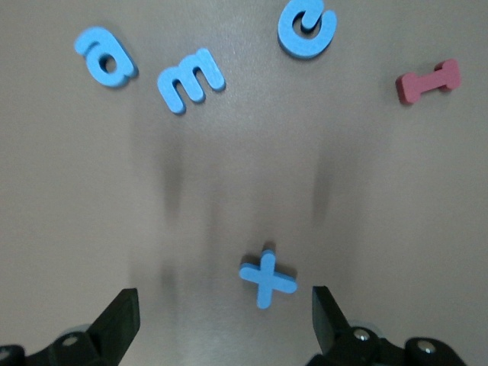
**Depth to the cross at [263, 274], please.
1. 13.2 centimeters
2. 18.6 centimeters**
2

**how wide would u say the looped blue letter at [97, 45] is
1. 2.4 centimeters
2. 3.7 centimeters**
1

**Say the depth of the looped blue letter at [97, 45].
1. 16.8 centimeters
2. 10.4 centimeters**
1

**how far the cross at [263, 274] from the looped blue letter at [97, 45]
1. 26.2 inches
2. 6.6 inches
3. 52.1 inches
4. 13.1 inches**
2

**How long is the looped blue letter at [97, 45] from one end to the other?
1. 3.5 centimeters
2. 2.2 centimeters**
1

